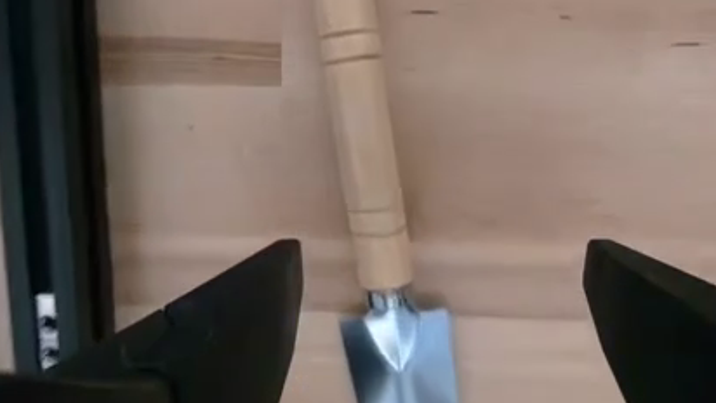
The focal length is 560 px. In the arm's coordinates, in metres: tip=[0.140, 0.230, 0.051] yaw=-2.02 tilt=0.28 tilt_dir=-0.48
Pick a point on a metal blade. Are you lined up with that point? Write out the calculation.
Metal blade: pixel (400, 386)
Where the gripper would land: (430, 220)
Gap right in the image ≈ -0.010 m
Gap up in the image ≈ -0.054 m
Image right, in the arm's axes = (cos(yaw), sin(yaw)) = (cos(-2.02), sin(-2.02)) = (-0.434, -0.901)
Image up, in the arm's axes = (-sin(yaw), cos(yaw)) = (0.901, -0.434)
Move = gap right × image right + gap up × image up = -0.010 × (-0.434, -0.901) + (-0.054) × (0.901, -0.434) = (-0.044, 0.032) m
Target = tip + move = (0.140, 0.230) + (-0.044, 0.032) = (0.096, 0.262) m
Distance to move = √((-0.044)² + 0.032²) = 0.054 m
Lined up (within 0.02 m)? 0.054 ≥ 0.02, so no
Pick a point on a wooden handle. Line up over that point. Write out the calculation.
Wooden handle: pixel (357, 115)
Where the gripper would land: (430, 220)
Gap right in the image ≈ -0.022 m
Gap up in the image ≈ 0.032 m
Image right, in the arm's axes = (cos(yaw), sin(yaw)) = (cos(-2.02), sin(-2.02)) = (-0.434, -0.901)
Image up, in the arm's axes = (-sin(yaw), cos(yaw)) = (0.901, -0.434)
Move = gap right × image right + gap up × image up = -0.022 × (-0.434, -0.901) + 0.032 × (0.901, -0.434) = (0.038, 0.006) m
Target = tip + move = (0.140, 0.230) + (0.038, 0.006) = (0.178, 0.236) m
Distance to move = √(0.038² + 0.006²) = 0.038 m
Lined up before the move (within 0.02 m)? 0.038 ≥ 0.02, so no
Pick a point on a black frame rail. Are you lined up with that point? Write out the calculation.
Black frame rail: pixel (33, 115)
Where the gripper would land: (430, 220)
Gap right in the image ≈ -0.109 m
Gap up in the image ≈ 0.032 m
Image right, in the arm's axes = (cos(yaw), sin(yaw)) = (cos(-2.02), sin(-2.02)) = (-0.434, -0.901)
Image up, in the arm's axes = (-sin(yaw), cos(yaw)) = (0.901, -0.434)
Move = gap right × image right + gap up × image up = -0.109 × (-0.434, -0.901) + 0.032 × (0.901, -0.434) = (0.076, 0.084) m
Target = tip + move = (0.140, 0.230) + (0.076, 0.084) = (0.216, 0.314) m
Distance to move = √(0.076² + 0.084²) = 0.113 m
Lined up (within 0.02 m)? 0.113 ≥ 0.02, so no
